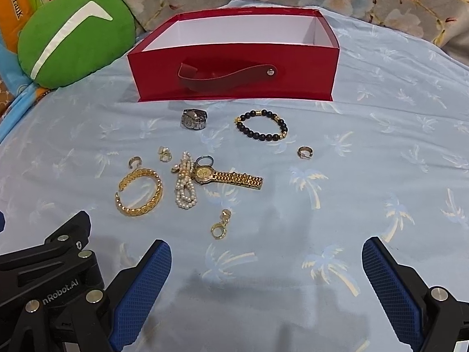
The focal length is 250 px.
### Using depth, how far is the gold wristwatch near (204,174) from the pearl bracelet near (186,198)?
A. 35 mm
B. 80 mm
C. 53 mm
A

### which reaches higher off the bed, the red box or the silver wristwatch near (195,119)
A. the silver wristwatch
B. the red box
B

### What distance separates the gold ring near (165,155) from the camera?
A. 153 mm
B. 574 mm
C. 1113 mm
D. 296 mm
D

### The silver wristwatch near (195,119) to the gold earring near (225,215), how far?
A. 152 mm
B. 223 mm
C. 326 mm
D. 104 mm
A

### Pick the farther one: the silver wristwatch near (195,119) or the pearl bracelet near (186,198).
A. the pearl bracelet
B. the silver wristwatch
B

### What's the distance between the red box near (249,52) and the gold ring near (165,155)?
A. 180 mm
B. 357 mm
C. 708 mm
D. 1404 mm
A

